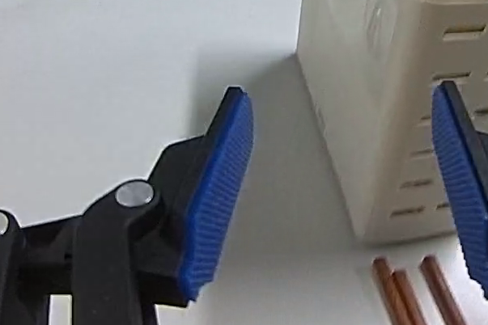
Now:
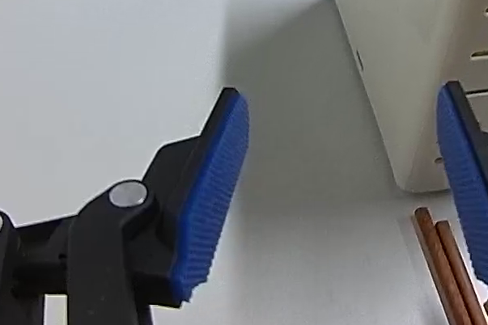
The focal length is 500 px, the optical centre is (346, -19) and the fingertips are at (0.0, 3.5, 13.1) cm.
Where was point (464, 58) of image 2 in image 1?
[413, 124]
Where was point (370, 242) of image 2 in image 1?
[331, 290]
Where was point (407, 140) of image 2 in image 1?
[365, 194]
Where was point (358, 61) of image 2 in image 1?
[319, 119]
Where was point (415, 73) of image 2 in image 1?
[370, 135]
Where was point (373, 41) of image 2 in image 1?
[333, 101]
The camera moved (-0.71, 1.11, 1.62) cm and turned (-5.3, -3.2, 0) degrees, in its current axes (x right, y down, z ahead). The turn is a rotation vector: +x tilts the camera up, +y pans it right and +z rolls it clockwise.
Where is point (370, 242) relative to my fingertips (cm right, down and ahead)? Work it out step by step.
In image 1: (331, 290)
Lens distortion: too large to triangulate
Estimated depth ≈ 22.9 cm
Right of the camera ≈ 1.3 cm
Down from the camera ≈ 13.3 cm
Offset = (right, down, depth) - fingertips = (1.3, 13.3, 22.9) - (0.0, 3.5, 13.1) = (1.3, 9.8, 9.8) cm
Is that point where the fingertips would close? no
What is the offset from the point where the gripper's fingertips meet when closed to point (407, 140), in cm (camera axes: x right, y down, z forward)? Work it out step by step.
In image 1: (365, 194)
Lens distortion: too large to triangulate
Estimated depth ≈ 23.8 cm
Right of the camera ≈ 3.0 cm
Down from the camera ≈ 7.9 cm
Offset = (right, down, depth) - fingertips = (3.0, 7.9, 23.8) - (0.0, 3.5, 13.1) = (3.0, 4.4, 10.7) cm
Is that point where the fingertips would close? no
